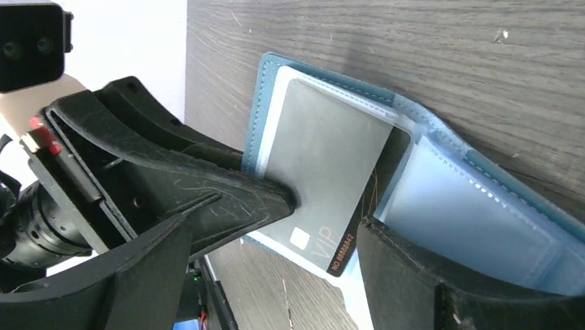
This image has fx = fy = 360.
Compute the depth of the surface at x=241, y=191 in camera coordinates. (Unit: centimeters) 16.9 cm
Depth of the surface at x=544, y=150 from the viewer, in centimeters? 9.8 cm
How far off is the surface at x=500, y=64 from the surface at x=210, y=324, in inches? 17.1 in
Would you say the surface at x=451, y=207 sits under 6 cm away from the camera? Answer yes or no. No
